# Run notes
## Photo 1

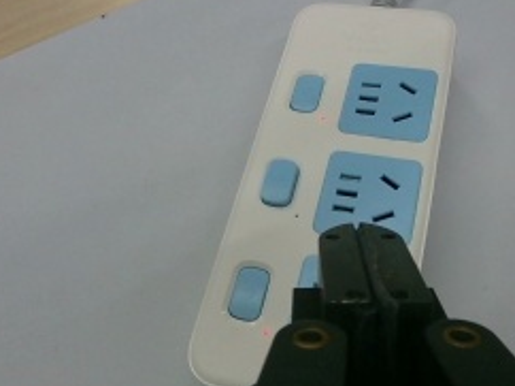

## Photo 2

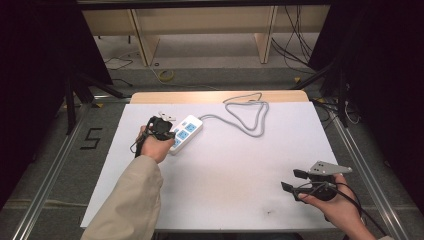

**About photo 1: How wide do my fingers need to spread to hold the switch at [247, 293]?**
12 mm

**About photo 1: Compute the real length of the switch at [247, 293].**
18 mm

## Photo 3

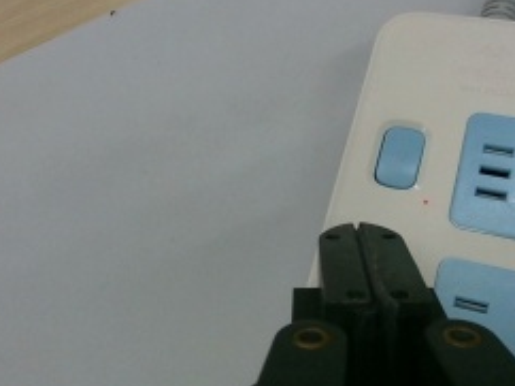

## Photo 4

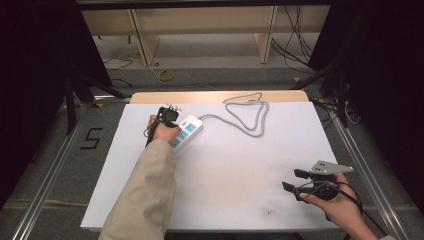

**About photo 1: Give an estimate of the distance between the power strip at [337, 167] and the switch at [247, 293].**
55 mm

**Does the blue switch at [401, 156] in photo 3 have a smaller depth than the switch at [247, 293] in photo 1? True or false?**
True

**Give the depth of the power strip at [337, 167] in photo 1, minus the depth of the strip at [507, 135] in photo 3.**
47 mm

